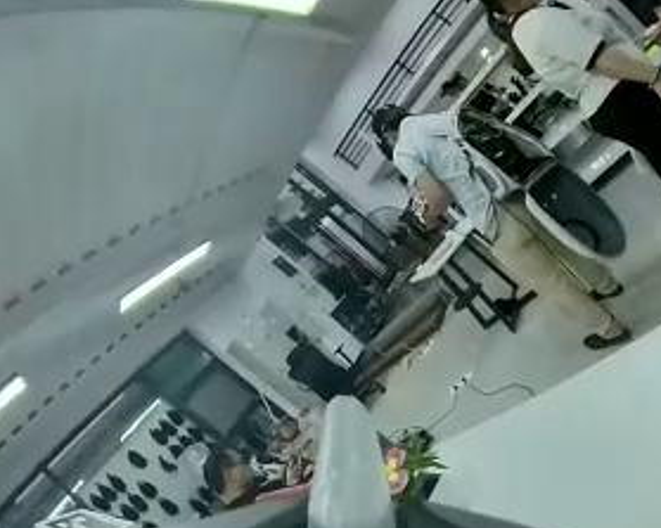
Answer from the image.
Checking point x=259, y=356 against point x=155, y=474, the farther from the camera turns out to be point x=259, y=356.
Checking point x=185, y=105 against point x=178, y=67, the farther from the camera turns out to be point x=185, y=105.
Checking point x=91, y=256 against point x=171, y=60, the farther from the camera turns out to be point x=91, y=256.
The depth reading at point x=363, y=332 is 4.99 metres.
